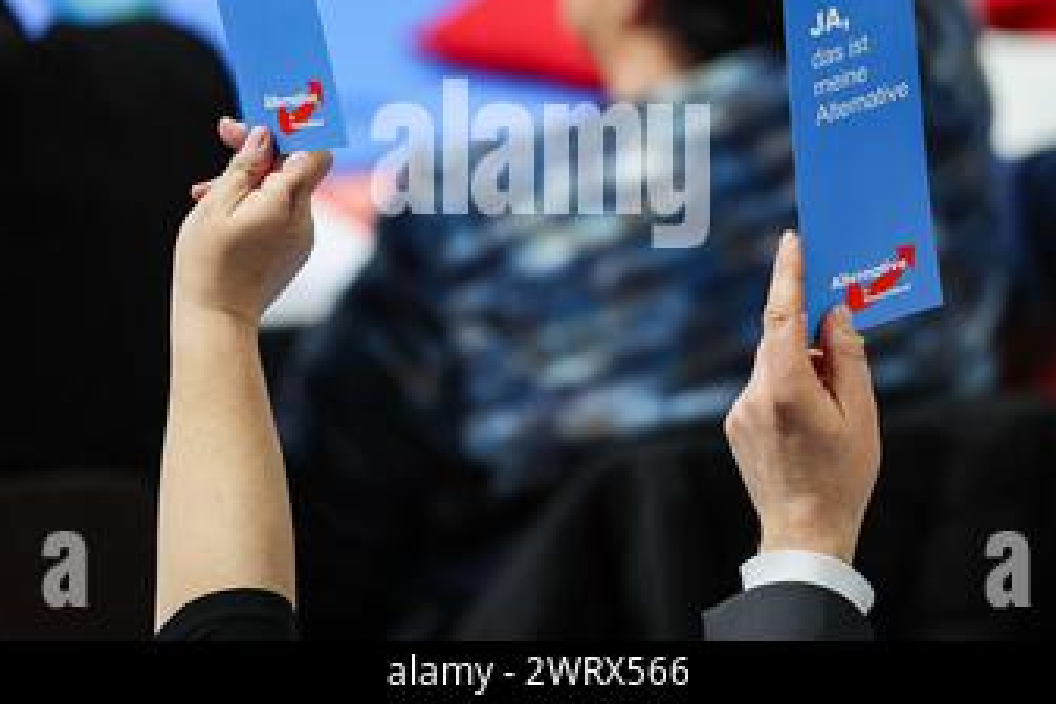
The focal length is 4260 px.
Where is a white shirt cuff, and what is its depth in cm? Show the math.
Position in the image: (809, 576)
Endpoints: (746, 564), (872, 589)
Span in the image = sqrt((872 - 746)**2 + (589 - 564)**2) = 128 px
Real span ~ 6.7 cm
Depth = focal length * real span / span in the image = 4260 * 6.7 / 128 = 223.0 cm
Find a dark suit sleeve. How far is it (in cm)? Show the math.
Position in the image: (787, 617)
Endpoints: (705, 617), (869, 623)
Span in the image = sqrt((869 - 705)**2 + (623 - 617)**2) = 164 px
Real span ~ 8.5 cm
Depth = focal length * real span / span in the image = 4260 * 8.5 / 164 = 220.8 cm
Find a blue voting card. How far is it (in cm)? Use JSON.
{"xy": [862, 146], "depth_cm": 221.2}
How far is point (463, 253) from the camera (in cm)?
327.0
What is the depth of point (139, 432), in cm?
314.0
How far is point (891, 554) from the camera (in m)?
2.99
